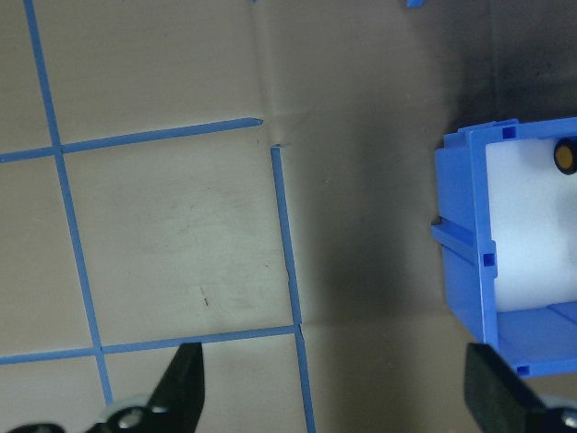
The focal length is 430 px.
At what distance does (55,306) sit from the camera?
0.504 metres

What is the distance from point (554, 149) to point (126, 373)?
21.27 inches

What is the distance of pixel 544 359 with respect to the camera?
371 mm

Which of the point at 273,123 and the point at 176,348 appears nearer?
the point at 273,123

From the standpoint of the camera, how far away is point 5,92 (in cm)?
47.0

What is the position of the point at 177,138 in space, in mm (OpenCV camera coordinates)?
(-121, -86, 466)

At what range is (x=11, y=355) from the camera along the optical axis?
1.695ft

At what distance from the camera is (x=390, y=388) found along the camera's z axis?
0.495 metres

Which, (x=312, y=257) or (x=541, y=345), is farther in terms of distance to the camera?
(x=312, y=257)

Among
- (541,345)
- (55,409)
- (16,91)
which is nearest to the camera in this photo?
(541,345)

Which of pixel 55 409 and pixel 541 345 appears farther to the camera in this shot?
pixel 55 409

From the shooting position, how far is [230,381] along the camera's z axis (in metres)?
0.505

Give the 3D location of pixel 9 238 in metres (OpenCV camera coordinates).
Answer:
(-0.322, 0.026, 0.494)

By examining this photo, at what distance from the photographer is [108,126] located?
18.45 inches

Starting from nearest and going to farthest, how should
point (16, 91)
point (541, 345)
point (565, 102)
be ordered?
1. point (541, 345)
2. point (565, 102)
3. point (16, 91)

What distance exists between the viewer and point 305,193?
0.467 metres

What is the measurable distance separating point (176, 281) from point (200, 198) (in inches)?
3.93

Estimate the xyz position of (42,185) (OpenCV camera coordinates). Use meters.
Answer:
(-0.278, -0.035, 0.483)

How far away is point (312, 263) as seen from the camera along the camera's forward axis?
0.478 m

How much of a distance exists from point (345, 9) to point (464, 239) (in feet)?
0.850

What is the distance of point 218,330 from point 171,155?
0.206 metres

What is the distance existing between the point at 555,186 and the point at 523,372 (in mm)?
201

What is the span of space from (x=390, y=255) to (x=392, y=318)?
74 mm
